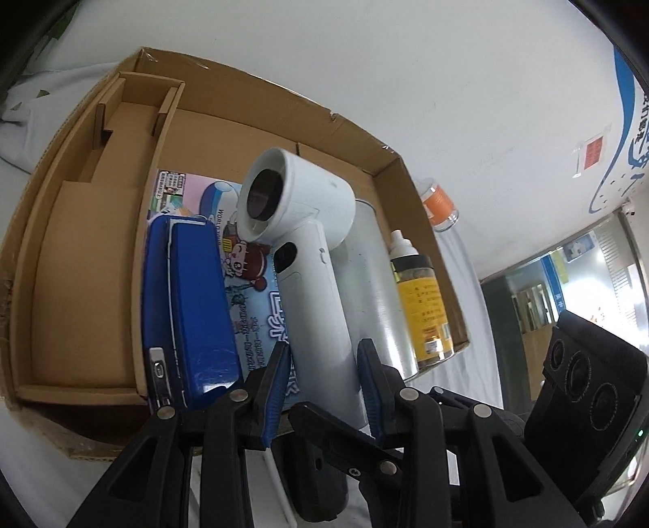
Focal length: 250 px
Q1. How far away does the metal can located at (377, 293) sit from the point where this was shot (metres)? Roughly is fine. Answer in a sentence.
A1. The range from the camera to the metal can located at (377, 293) is 0.20 metres.

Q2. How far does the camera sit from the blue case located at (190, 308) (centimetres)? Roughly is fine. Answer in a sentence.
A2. The z-distance from the camera to the blue case located at (190, 308) is 10 centimetres.

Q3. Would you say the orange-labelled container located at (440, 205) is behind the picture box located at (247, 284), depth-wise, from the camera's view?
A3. yes

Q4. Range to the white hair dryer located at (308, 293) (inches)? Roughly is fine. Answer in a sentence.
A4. In this image, the depth of the white hair dryer located at (308, 293) is roughly 5 inches.

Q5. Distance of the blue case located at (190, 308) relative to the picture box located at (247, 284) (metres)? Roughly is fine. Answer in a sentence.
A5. The estimated distance from the blue case located at (190, 308) to the picture box located at (247, 284) is 0.08 metres.

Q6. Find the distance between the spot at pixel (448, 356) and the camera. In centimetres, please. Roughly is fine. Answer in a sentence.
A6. Along the camera's viewing axis, the spot at pixel (448, 356) is 24 centimetres out.

